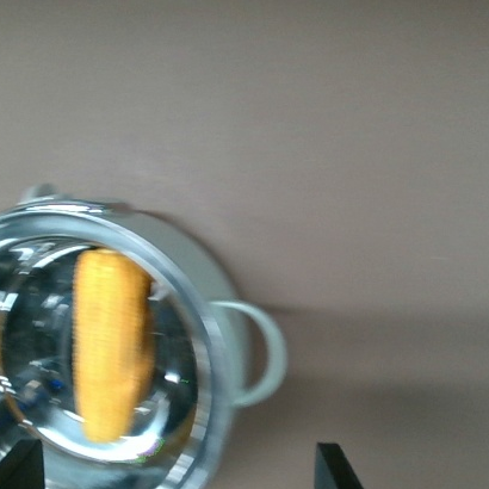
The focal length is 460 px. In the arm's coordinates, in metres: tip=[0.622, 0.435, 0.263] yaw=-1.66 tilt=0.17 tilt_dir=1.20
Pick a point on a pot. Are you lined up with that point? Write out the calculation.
Pot: pixel (200, 390)
Going straight down, the gripper lands at: (228, 366)
Gap right in the picture ≈ -0.018 m
Gap up in the picture ≈ -0.016 m
Picture right, in the arm's axes = (cos(yaw), sin(yaw)) = (cos(-1.66), sin(-1.66)) = (-0.089, -0.996)
Picture up, in the arm's axes = (-sin(yaw), cos(yaw)) = (0.996, -0.089)
Move = gap right × picture right + gap up × picture up = -0.018 × (-0.089, -0.996) + (-0.016) × (0.996, -0.089) = (-0.014, 0.019) m
New position = tip + move = (0.622, 0.435) + (-0.014, 0.019) = (0.608, 0.454) m
Distance to move = √((-0.014)² + 0.019²) = 0.024 m
Lined up (within 0.02 m)? 0.024 ≥ 0.02, so no
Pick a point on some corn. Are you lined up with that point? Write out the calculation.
Corn: pixel (115, 345)
Going straight down, the gripper lands at: (228, 366)
Gap right in the picture ≈ -0.094 m
Gap up in the picture ≈ 0.002 m
Picture right, in the arm's axes = (cos(yaw), sin(yaw)) = (cos(-1.66), sin(-1.66)) = (-0.089, -0.996)
Picture up, in the arm's axes = (-sin(yaw), cos(yaw)) = (0.996, -0.089)
Move = gap right × picture right + gap up × picture up = -0.094 × (-0.089, -0.996) + 0.002 × (0.996, -0.089) = (0.010, 0.093) m
New position = tip + move = (0.622, 0.435) + (0.010, 0.093) = (0.632, 0.528) m
Distance to move = √(0.010² + 0.093²) = 0.094 m
Lined up (within 0.02 m)? 0.094 ≥ 0.02, so no
